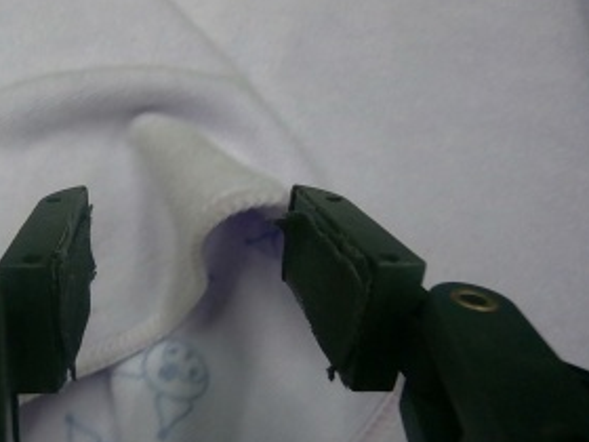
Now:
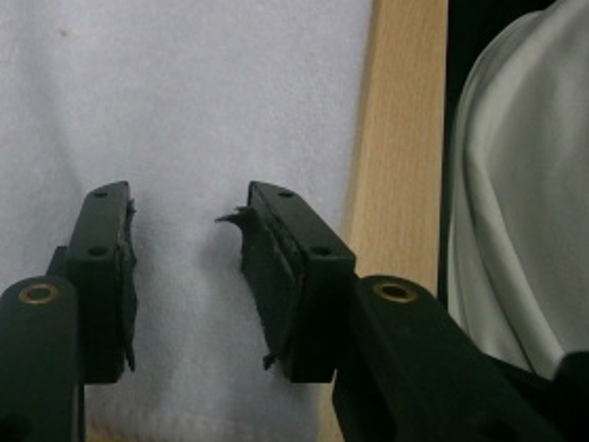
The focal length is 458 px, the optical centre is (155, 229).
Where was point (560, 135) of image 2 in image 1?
out of view
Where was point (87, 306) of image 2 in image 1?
on the gripper
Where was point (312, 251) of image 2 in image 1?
on the gripper
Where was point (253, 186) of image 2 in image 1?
on the gripper
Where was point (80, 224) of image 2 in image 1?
on the gripper
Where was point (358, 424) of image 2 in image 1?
on the gripper
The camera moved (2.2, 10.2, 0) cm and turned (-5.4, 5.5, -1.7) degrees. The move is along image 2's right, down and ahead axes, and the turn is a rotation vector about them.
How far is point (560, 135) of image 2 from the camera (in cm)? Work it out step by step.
In image 1: out of view, so can't triangulate
Estimated depth ≈ 16.6 cm
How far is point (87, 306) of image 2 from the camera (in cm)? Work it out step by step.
In image 1: it moves with the camera, so can't triangulate
Estimated depth ≈ 7.7 cm
